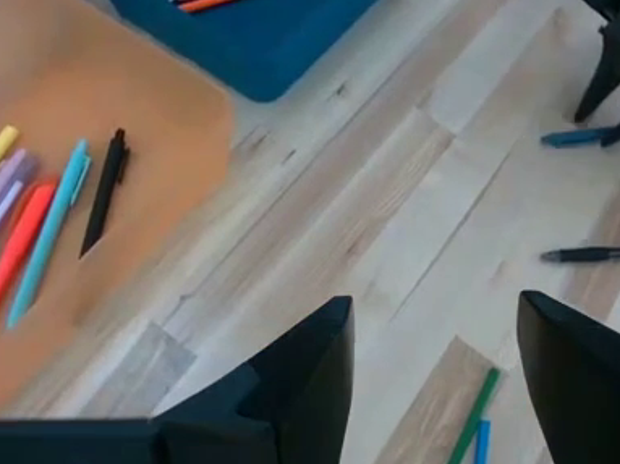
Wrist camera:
How far ahead of your fingertips is the blue pen near (76, 170), counting only the way the gripper faces? Give it in centimeters. A rough figure will do. Just the number.
Answer: 26
How far ahead of your fingertips is the black pen near (115, 160), counting only the way the gripper faces? Give it in centimeters. A rough figure will do. Just the number.
Answer: 27
How far ahead of your fingertips is the thin blue colored pencil near (483, 424), counting only the way the gripper faces? Give it in centimeters. A rough figure will do. Just the number.
Answer: 19
Move the jaws to point at the thin blue colored pencil near (483, 424): how far each way? Give it in centimeters. A rough figure will do. Just the number. Positive means right and down.
Answer: 5, 19
Lateral offset direction of the black pen near (115, 160) relative to the TCP: left or right?
Answer: left
How far is the blue pen near (76, 170) laterally from where the fingertips are? Give it in centimeters. A rough figure will do. Just the number. Count right as positive.
Answer: -23
